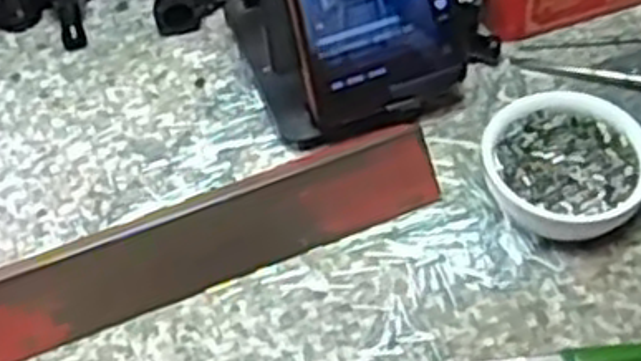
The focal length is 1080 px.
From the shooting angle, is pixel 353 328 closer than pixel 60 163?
Yes

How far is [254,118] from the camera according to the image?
0.539 metres

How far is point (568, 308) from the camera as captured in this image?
18.20 inches

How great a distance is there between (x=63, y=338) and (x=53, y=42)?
0.190 meters

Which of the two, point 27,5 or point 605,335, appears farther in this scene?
point 27,5

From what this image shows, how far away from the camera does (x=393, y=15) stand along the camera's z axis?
0.494 m

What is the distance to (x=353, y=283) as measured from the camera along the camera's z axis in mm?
474

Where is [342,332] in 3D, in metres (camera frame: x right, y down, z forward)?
(0.009, 0.064, 0.460)

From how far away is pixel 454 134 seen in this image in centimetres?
52.7

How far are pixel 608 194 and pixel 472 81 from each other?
0.344ft

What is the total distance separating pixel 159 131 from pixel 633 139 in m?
0.225

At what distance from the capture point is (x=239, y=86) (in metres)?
0.553

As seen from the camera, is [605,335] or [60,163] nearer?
[605,335]

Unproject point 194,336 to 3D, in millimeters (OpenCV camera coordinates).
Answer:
(-53, 66, 460)

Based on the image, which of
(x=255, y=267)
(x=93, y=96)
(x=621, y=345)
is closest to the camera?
(x=621, y=345)

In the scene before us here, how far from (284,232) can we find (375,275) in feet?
0.148

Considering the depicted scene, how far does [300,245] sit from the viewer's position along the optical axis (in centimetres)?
48.7

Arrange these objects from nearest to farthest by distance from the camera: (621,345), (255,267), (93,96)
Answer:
(621,345) < (255,267) < (93,96)

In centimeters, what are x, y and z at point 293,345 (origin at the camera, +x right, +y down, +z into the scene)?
(-1.1, 6.9, 45.7)

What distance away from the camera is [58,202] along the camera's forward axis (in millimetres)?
509

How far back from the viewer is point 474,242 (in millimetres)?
484

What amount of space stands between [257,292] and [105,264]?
67 mm

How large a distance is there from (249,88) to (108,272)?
0.442 feet
